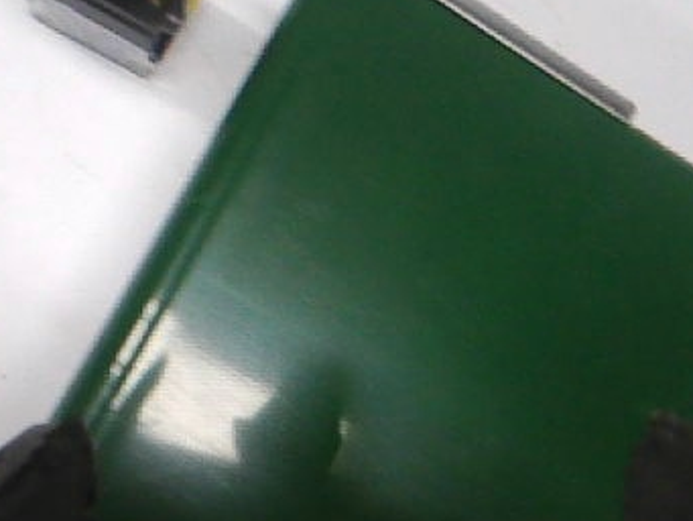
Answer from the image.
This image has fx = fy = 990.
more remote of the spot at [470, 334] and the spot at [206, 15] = the spot at [206, 15]
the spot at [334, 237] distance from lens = 21.0 cm
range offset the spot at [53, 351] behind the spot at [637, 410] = 3.8 cm
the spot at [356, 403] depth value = 20.8 cm
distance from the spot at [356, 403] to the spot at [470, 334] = 2.9 cm
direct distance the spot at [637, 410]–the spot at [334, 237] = 7.9 cm
